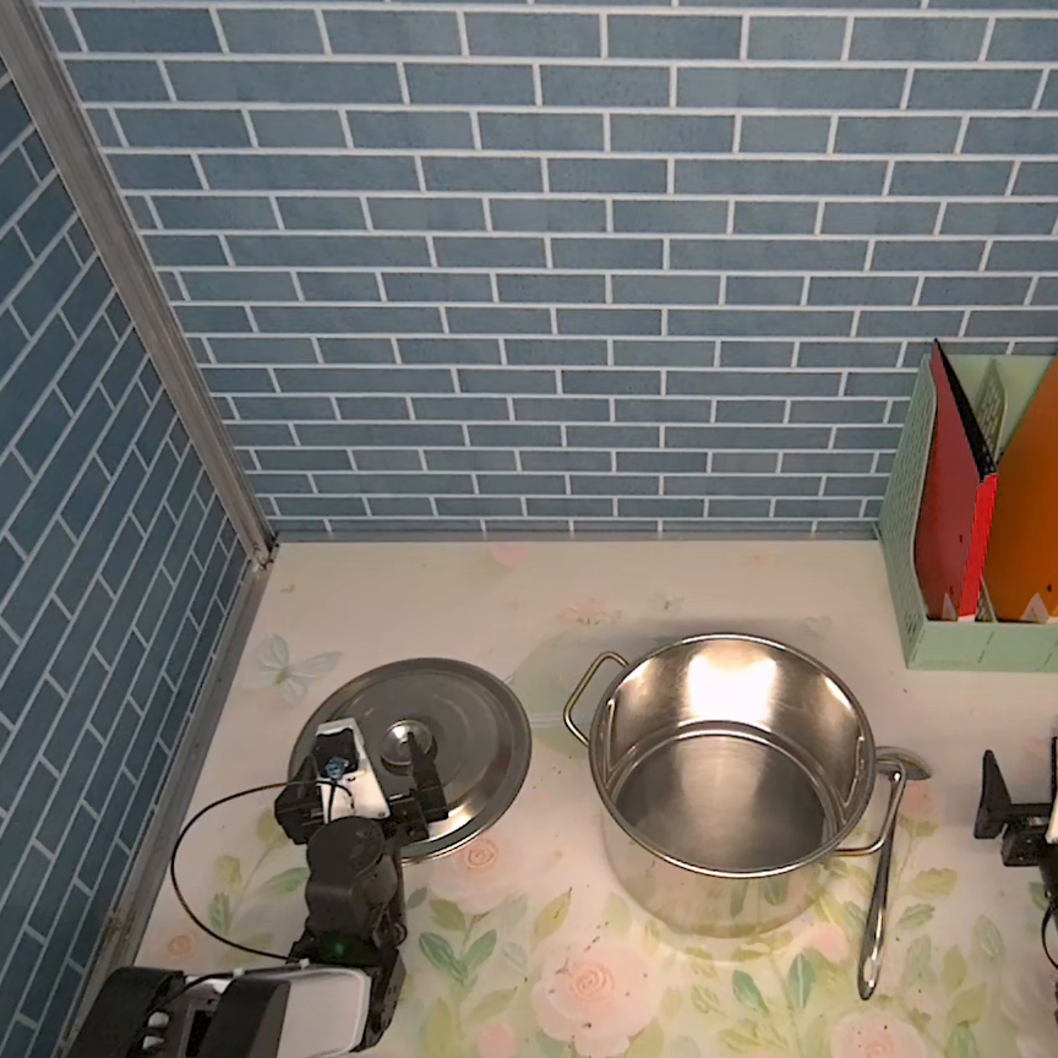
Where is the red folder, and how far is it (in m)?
(954, 523), 1.035 m
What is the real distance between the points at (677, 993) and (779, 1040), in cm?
10.1
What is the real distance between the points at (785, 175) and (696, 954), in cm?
76.9
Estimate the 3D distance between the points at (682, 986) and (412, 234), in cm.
80.1
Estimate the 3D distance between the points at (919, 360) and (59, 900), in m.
1.058
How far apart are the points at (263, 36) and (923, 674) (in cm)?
93.3
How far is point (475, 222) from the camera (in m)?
0.928
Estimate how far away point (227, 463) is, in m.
1.136
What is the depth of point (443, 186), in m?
0.900
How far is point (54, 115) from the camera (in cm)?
82.0
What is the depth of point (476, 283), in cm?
98.1
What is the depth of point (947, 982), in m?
0.862
